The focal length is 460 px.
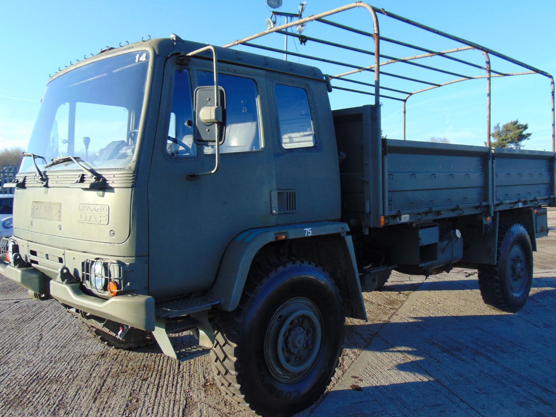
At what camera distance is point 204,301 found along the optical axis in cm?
305

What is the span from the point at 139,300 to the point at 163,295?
306 mm

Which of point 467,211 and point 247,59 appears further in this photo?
point 467,211

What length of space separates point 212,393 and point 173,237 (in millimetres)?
1575

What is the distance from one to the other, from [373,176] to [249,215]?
1.32 metres

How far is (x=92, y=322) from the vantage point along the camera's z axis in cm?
410

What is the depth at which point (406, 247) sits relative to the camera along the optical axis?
4.97 meters

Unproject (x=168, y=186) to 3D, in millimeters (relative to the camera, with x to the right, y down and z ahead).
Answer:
(-701, -141, 2927)

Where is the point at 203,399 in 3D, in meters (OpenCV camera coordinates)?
(-0.59, 1.52, 3.68)

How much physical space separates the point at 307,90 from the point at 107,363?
315 cm

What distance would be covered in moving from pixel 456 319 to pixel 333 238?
288 centimetres

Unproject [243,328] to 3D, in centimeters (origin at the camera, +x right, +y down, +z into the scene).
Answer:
(-23, 81, 310)

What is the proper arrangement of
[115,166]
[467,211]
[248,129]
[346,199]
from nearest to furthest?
[115,166] → [248,129] → [346,199] → [467,211]

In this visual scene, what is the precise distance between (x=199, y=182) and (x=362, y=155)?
1.72 meters

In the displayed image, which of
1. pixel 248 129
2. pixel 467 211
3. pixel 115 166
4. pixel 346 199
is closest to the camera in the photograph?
pixel 115 166

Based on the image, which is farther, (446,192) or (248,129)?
(446,192)

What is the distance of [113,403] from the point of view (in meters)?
3.61

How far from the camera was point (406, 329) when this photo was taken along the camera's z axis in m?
5.42

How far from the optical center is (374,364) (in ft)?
14.4

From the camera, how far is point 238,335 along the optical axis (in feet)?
10.1

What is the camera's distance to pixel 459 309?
20.7ft

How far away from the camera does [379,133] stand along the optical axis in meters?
4.08

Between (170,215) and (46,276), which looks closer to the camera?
(170,215)
